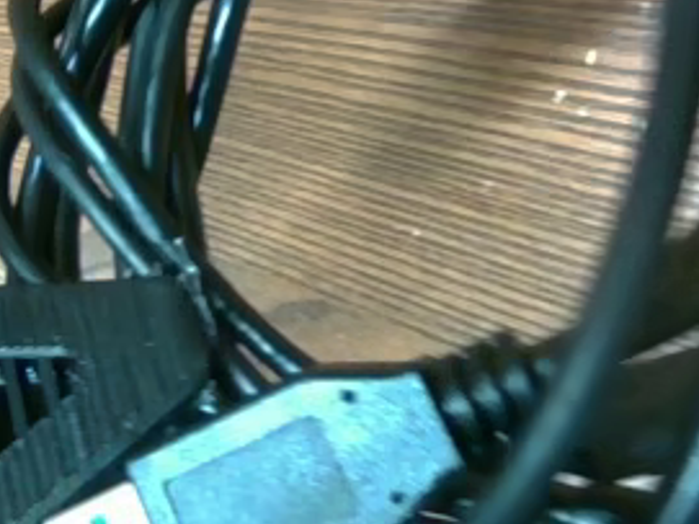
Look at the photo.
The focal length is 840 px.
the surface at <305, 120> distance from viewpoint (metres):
0.258
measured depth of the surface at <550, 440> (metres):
0.070
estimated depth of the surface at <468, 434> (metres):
0.082
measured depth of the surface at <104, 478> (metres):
0.093
